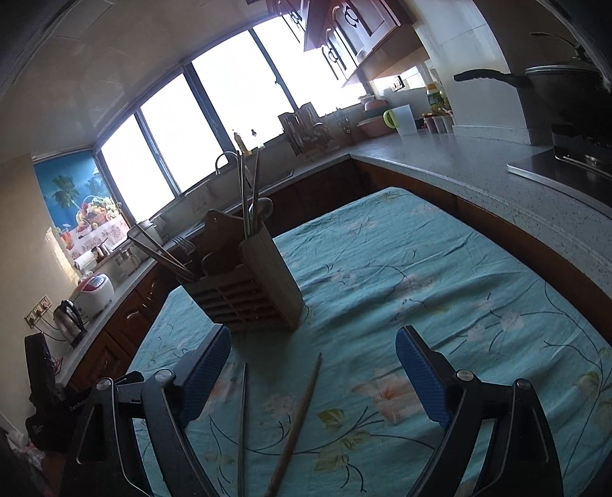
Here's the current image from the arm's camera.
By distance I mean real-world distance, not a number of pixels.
The estimated distance from the point at (310,139) to the point at (456,327) is one hundred fifty-three centimetres.
Relative to the camera, the point at (377,453) sits at a depth of thirteen centimetres.
Measured from the camera, the point at (273,159) is one hundred sixty-two centimetres away.
The point at (310,139) has a depth from the camera of one hundred forty-three centimetres.
